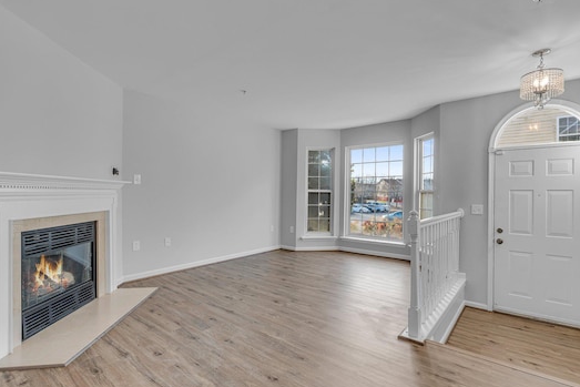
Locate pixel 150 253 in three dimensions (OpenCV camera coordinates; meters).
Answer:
(-1.92, 0.84, 4.23)

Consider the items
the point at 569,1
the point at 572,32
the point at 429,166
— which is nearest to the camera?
the point at 569,1

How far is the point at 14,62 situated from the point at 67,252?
167 centimetres

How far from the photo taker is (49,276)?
2789 mm

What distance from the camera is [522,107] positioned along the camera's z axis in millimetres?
3193

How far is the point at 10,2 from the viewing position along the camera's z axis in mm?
2252

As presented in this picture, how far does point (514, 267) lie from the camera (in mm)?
3202

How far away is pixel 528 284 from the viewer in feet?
10.2

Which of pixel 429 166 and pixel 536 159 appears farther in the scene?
pixel 429 166

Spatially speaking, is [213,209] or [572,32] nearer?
[572,32]

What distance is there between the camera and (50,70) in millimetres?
2789

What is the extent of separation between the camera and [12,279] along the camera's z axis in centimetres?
232

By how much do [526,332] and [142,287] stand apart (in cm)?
435

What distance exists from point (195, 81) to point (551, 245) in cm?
451

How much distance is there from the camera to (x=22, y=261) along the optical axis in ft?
8.10

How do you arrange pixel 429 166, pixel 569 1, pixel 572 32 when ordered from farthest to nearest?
pixel 429 166, pixel 572 32, pixel 569 1

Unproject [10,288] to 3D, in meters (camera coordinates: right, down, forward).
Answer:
(-2.02, 0.70, 2.30)

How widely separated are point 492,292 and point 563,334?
0.73 metres

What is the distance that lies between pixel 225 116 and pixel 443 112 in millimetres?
3472

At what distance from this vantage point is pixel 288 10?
209cm

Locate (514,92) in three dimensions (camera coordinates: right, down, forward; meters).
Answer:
(2.71, -1.22, 3.28)

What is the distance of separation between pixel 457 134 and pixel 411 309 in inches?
100
